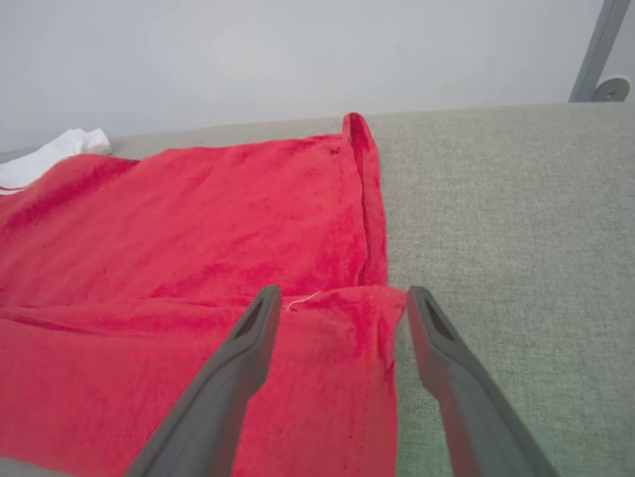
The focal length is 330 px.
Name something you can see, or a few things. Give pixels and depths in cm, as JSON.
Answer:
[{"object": "metal leg", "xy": [598, 49], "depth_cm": 35.6}]

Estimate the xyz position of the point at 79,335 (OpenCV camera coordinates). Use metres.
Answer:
(-0.126, 0.051, 0.178)

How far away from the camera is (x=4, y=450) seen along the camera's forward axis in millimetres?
156

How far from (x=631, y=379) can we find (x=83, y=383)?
0.245 m

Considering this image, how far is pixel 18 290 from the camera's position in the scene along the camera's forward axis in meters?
0.224

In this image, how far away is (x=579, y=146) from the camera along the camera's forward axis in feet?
0.680

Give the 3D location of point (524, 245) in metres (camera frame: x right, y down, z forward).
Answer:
(0.111, 0.004, 0.167)

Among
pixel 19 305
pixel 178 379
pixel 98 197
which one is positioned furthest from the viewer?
pixel 98 197

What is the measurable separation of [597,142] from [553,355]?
0.165 metres

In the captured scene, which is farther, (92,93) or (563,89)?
(92,93)

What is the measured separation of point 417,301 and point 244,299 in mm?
106

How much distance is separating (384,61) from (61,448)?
1.498 feet

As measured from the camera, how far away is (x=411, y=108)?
449mm

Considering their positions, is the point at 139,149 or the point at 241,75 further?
the point at 241,75

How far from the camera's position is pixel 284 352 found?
0.483 feet

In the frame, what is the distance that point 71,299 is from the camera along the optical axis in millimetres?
206

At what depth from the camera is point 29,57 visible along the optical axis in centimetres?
49.6

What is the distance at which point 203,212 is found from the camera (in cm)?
23.3
